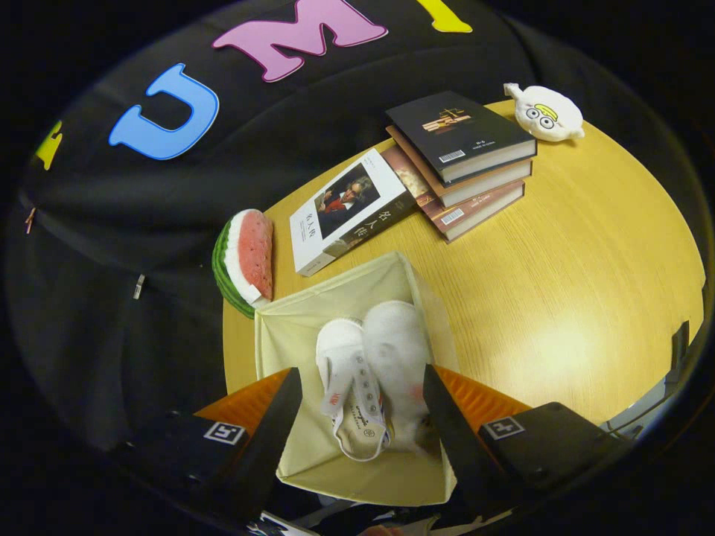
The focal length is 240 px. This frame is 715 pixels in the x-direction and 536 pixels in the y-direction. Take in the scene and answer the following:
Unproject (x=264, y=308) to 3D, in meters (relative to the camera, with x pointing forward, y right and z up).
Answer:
(0.264, -0.107, -0.053)

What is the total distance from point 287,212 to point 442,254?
42.7cm

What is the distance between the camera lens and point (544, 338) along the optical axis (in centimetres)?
23.3

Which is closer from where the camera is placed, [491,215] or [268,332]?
[268,332]

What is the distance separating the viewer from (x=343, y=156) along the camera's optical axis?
0.645 m

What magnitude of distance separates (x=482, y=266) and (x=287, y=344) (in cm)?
29.4

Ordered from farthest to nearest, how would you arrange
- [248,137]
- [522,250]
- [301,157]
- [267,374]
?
1. [301,157]
2. [248,137]
3. [522,250]
4. [267,374]

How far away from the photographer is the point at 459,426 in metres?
0.075

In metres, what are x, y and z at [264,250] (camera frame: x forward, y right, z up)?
(0.507, -0.205, 0.045)

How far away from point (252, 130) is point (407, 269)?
0.609 metres

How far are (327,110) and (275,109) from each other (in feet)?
0.443

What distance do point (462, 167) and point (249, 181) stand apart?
60.1 centimetres

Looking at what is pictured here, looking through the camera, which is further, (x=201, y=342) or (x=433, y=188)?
(x=201, y=342)

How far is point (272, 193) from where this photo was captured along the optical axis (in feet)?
2.295

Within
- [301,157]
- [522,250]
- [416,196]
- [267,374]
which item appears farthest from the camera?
[301,157]

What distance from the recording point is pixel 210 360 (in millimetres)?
812

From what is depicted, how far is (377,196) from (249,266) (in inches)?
11.51

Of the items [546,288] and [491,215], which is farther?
[491,215]

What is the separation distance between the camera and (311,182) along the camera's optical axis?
2.026ft

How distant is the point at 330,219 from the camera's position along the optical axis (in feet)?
1.423

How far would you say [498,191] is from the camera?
12.00 inches

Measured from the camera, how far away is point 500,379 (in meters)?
0.243

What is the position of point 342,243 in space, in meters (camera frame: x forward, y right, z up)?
(0.414, -0.025, 0.049)
